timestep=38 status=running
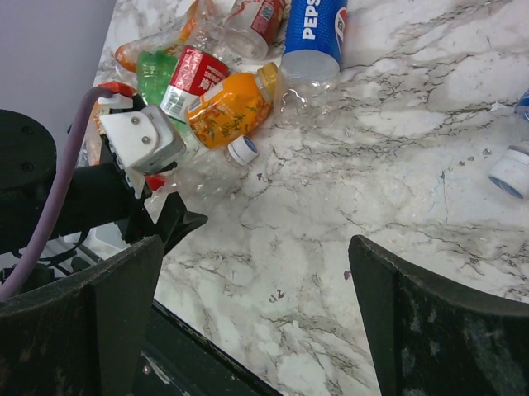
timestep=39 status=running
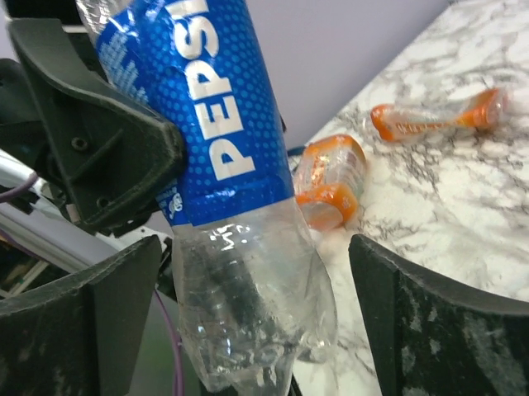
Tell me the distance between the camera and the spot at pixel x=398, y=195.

Approx. 45.3 centimetres.

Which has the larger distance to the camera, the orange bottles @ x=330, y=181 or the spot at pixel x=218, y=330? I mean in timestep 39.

The orange bottles @ x=330, y=181.

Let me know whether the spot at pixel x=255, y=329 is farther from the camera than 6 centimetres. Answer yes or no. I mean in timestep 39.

Yes.

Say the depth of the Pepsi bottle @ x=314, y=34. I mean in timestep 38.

Approx. 30.3 centimetres.

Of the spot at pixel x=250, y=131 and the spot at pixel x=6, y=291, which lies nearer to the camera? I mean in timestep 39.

The spot at pixel x=250, y=131.

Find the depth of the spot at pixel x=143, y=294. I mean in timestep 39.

Approx. 12.9 centimetres.

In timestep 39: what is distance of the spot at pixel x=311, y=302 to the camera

Approx. 11.9 centimetres.

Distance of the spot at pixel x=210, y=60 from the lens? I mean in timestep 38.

Approx. 39.7 centimetres.

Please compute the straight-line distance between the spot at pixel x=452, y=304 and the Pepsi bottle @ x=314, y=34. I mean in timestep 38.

Approx. 29.5 centimetres.

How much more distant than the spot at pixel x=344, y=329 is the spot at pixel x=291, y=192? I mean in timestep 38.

Approx. 5.6 centimetres.

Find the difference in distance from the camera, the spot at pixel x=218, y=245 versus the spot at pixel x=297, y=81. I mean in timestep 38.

Approx. 6.0 centimetres.

